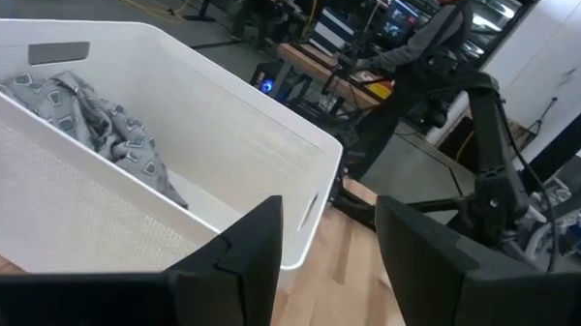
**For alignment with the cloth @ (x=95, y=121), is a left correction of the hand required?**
yes

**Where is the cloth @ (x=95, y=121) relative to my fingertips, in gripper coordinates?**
left 0.252 m, down 0.030 m, forward 0.252 m

